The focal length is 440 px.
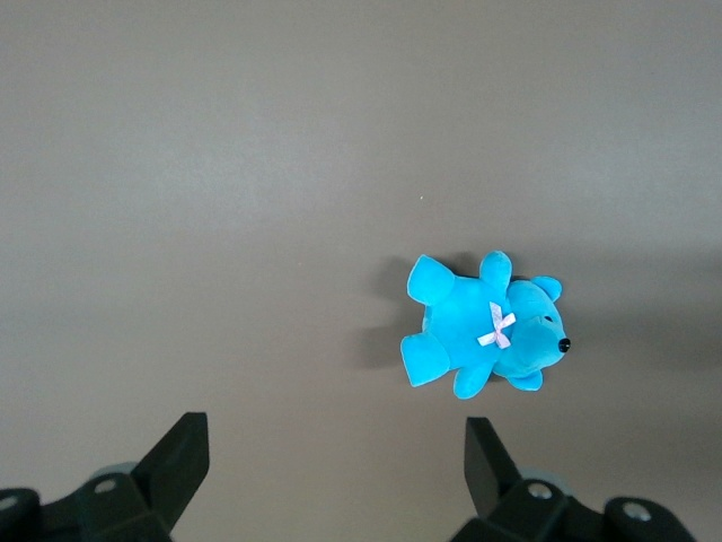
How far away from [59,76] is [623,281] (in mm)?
724

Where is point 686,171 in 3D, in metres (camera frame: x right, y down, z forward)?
(0.378, -0.124, 0.510)

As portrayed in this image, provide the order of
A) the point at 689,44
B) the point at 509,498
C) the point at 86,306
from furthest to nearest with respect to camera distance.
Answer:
1. the point at 86,306
2. the point at 689,44
3. the point at 509,498

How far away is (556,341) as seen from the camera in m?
0.494

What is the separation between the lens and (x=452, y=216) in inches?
20.77

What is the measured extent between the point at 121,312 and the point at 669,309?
2.268 ft

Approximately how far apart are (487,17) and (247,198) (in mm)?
346

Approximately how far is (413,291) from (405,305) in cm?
4.6

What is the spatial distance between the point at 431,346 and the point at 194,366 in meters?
0.310

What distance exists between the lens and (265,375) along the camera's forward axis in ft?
1.878

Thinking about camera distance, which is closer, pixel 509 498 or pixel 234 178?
pixel 509 498

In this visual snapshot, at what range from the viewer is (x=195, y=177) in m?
0.533

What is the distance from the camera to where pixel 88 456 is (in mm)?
612

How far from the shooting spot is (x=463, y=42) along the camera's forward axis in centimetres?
49.6

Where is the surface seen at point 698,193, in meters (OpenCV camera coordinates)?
(0.395, -0.098, 0.513)

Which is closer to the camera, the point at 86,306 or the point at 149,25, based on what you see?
the point at 149,25

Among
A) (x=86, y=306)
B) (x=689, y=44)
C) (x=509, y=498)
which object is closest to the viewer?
(x=509, y=498)

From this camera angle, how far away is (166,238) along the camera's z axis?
547mm

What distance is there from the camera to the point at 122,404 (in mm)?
587

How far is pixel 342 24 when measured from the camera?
498 millimetres

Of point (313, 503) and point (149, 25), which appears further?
point (313, 503)

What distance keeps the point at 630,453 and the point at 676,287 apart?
0.728 feet

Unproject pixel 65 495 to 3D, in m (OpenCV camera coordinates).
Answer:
(-0.440, 0.322, 0.643)
